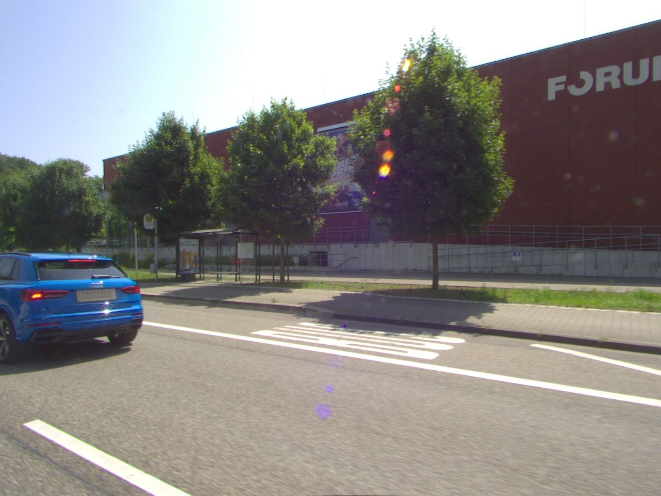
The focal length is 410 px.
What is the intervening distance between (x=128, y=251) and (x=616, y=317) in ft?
135

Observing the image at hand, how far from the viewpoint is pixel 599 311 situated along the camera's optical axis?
925cm

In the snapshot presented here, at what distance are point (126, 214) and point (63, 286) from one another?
16.9 metres

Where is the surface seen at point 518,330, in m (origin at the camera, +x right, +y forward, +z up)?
(3.78, 7.91, -1.58)

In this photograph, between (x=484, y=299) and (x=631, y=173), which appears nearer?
(x=484, y=299)

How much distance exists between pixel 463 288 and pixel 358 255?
527 inches

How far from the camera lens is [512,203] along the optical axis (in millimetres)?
23183

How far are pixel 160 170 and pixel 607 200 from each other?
23.2 m

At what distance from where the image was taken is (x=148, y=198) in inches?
835

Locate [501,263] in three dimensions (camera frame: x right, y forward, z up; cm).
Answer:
(951, 2196, -81)

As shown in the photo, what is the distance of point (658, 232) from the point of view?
19.1 m

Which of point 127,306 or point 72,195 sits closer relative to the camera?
point 127,306

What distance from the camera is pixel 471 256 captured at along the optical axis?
22964mm

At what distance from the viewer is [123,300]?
675cm

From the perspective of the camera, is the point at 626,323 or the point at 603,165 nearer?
the point at 626,323

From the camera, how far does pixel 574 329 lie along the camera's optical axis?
785 cm

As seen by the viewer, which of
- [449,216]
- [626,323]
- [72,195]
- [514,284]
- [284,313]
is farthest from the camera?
[72,195]

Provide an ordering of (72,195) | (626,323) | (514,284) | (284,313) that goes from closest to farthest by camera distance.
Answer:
1. (626,323)
2. (284,313)
3. (514,284)
4. (72,195)

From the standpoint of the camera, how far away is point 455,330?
27.9 feet

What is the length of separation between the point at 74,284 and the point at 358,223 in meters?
24.1

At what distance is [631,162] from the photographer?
19.8 meters

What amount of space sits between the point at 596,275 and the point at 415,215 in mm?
11149

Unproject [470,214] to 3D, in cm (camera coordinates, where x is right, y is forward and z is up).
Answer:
(427, 1208, 97)
